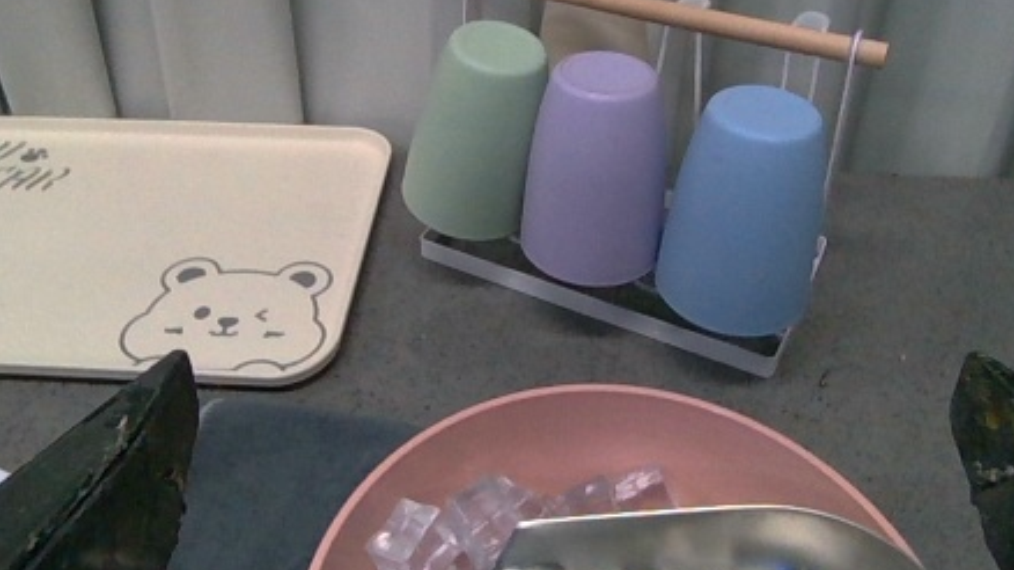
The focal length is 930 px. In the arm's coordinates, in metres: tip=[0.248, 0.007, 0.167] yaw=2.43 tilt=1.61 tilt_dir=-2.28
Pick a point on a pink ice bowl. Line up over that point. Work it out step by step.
Pink ice bowl: pixel (526, 418)
Going straight down, the gripper lands: below the picture
Error right in the picture: about 0.006 m
Error up in the picture: about 0.191 m
Picture right, in the arm's axes = (cos(yaw), sin(yaw)) = (cos(2.43), sin(2.43)) = (-0.757, 0.653)
Picture up, in the arm's axes = (-sin(yaw), cos(yaw)) = (-0.653, -0.757)
Move = error right * picture right + error up * picture up = 0.006 * (-0.757, 0.653) + 0.191 * (-0.653, -0.757) = (-0.129, -0.141) m
Goal = tip + move = (0.248, 0.007) + (-0.129, -0.141) = (0.119, -0.134) m
Distance to move = sqrt((-0.129)^2 + (-0.141)^2) = 0.191 m
Lined up already (within 0.02 m)? 0.191 >= 0.02, so no
